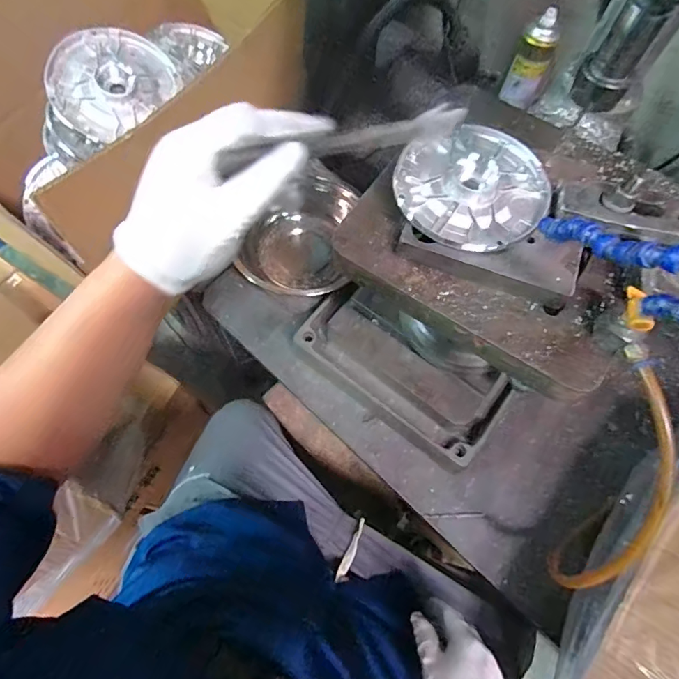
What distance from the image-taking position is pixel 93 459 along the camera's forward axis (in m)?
0.577

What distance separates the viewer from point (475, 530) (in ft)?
2.070

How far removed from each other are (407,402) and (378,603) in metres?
0.250

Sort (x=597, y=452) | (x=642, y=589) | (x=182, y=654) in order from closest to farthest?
(x=182, y=654), (x=642, y=589), (x=597, y=452)

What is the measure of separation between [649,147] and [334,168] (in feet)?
2.444

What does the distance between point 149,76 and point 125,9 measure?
26.3 cm

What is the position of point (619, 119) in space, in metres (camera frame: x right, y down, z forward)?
(0.311, -0.245, 0.510)

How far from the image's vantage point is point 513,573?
0.615 metres

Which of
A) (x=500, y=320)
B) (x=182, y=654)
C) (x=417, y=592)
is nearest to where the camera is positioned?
(x=182, y=654)

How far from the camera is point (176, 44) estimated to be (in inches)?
23.42

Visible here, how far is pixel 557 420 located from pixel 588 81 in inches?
21.39

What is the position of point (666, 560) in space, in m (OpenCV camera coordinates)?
(0.337, 0.228, 0.473)

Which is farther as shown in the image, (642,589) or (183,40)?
(183,40)

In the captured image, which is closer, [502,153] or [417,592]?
[502,153]

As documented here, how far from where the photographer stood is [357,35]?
720mm

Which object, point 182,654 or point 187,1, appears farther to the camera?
point 187,1

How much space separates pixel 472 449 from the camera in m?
0.619

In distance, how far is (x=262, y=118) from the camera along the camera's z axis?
26.2 centimetres

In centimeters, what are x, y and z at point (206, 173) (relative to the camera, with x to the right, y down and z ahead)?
(-7.9, -9.7, 27.0)

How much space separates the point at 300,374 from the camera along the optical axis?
2.293 ft

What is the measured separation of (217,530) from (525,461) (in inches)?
17.32

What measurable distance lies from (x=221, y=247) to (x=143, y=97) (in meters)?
0.351

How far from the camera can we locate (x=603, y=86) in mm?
289
